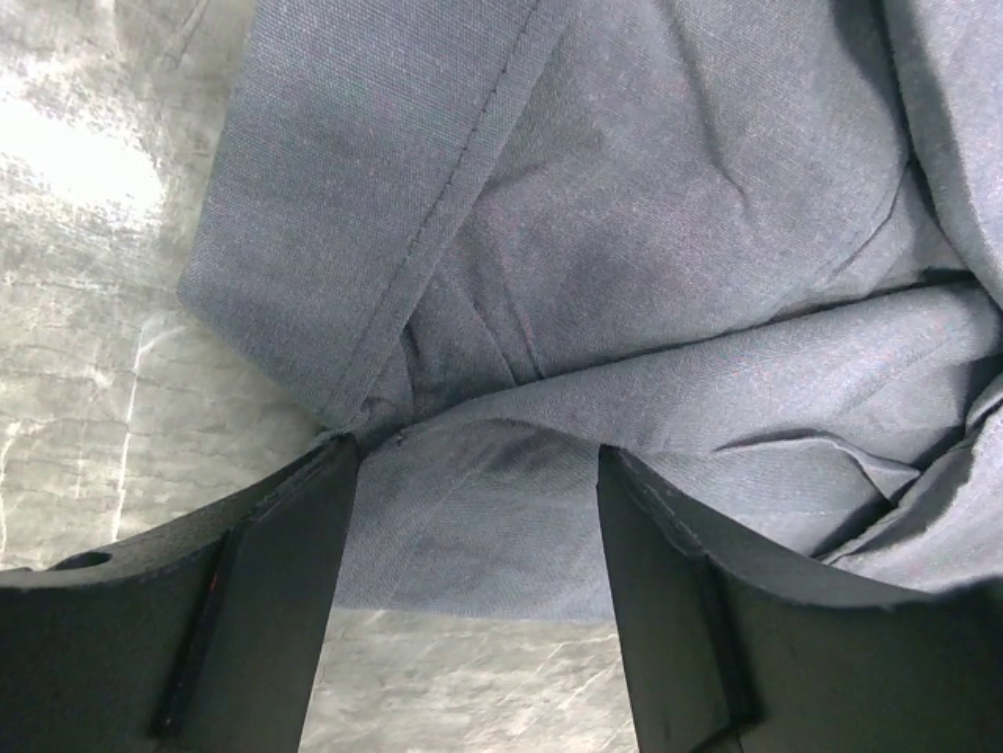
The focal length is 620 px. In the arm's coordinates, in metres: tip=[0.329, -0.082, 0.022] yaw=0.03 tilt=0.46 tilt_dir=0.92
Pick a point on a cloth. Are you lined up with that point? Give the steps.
Cloth: at (517, 236)
Going straight down, the gripper lands at: (468, 439)
Offset right in the image ≈ 0.013 m
Offset up in the image ≈ 0.051 m
Image right, in the arm's axes = (cos(yaw), sin(yaw)) = (cos(0.03), sin(0.03)) = (1.000, 0.030)
Image up, in the arm's axes = (-sin(yaw), cos(yaw)) = (-0.030, 1.000)
Move = offset right · image right + offset up · image up = 0.013 · (1.000, 0.030) + 0.051 · (-0.030, 1.000) = (0.011, 0.051) m
Goal = tip + move = (0.329, -0.082) + (0.011, 0.051) = (0.340, -0.031) m
Distance to move = √(0.011² + 0.051²) = 0.052 m
Lined up (within 0.02 m)? 0.052 ≥ 0.02, so no
